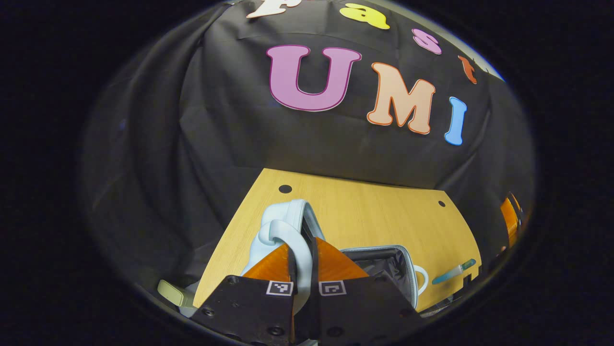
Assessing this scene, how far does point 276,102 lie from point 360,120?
328mm

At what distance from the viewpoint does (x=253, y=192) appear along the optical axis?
1.923 feet

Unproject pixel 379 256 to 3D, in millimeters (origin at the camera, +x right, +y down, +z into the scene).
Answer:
(203, 252, 339)

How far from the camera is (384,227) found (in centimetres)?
48.1

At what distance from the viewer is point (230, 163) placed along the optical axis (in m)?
0.700

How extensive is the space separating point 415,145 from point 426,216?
0.373 metres

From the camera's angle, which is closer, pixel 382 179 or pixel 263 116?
pixel 263 116

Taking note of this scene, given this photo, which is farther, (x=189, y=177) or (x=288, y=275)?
(x=189, y=177)

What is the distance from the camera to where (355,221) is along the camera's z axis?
0.506 metres

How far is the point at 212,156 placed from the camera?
65.1cm

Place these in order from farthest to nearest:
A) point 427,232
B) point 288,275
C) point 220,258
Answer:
1. point 427,232
2. point 220,258
3. point 288,275

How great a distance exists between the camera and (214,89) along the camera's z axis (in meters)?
0.454

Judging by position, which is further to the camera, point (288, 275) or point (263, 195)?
point (263, 195)

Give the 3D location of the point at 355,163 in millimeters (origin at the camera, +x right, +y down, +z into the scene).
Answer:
(217, -66, 654)

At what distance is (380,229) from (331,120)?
1.596 ft

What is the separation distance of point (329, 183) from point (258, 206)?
0.329 meters

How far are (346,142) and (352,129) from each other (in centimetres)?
6.8

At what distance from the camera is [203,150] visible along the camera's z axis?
24.28 inches

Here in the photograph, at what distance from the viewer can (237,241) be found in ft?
1.274

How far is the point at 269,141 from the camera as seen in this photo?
622 mm

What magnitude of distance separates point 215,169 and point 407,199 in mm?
984

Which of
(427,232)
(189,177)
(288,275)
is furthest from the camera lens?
(189,177)

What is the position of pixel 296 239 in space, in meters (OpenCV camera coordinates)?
(-0.008, 0.063, 0.125)
